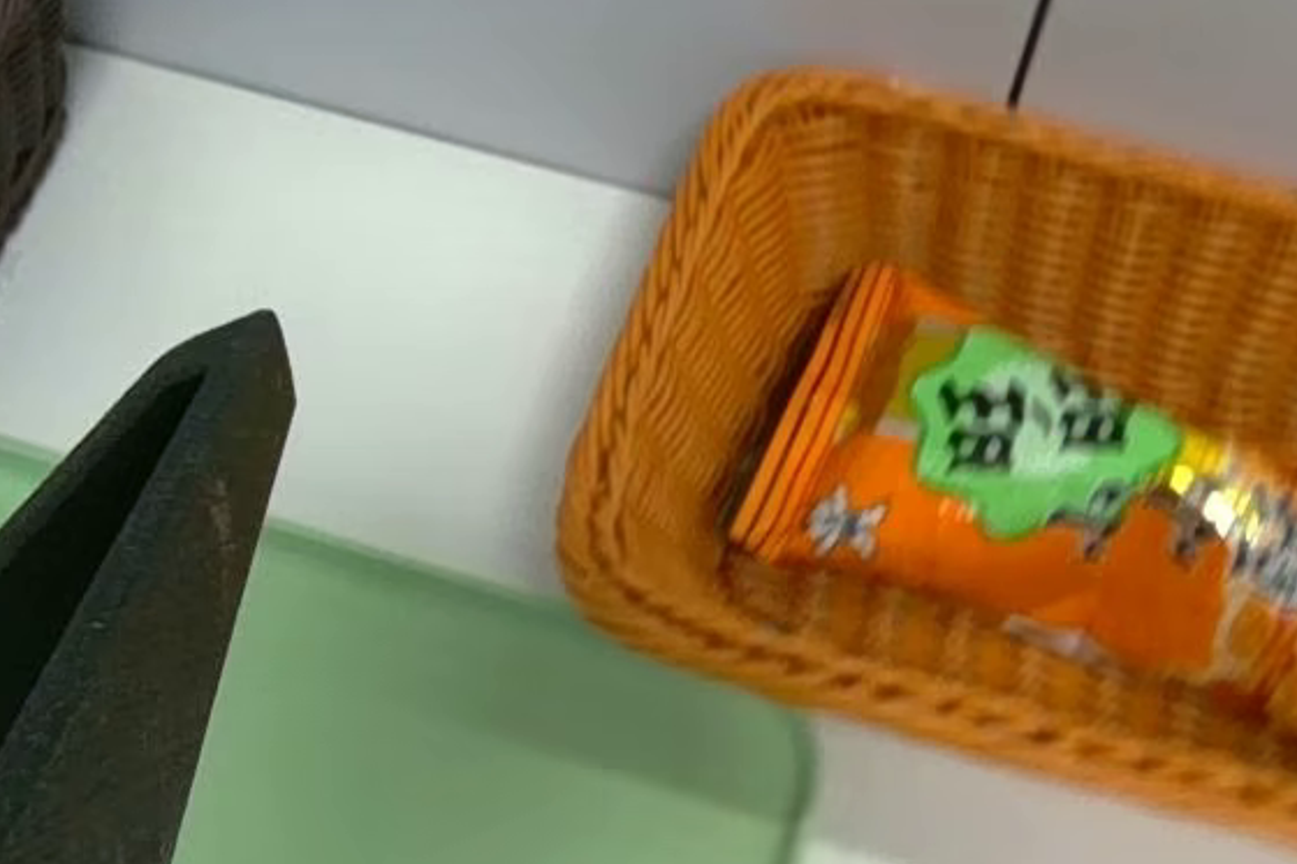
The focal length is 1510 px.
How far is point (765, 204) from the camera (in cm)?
46.7
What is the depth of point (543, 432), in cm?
49.8
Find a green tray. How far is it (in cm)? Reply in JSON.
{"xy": [492, 814], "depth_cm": 43.0}
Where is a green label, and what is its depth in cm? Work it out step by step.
Position in the image: (1048, 448)
Edge pixels: (911, 390), (1127, 501)
Span in pixels = sqrt((1127 - 911)^2 + (501 - 390)^2) = 243 px
Real span: about 6.8 cm
Distance = focal length * real span / span in pixels = 1510 * 6.8 / 243 = 42.3 cm
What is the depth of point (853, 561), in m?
0.426
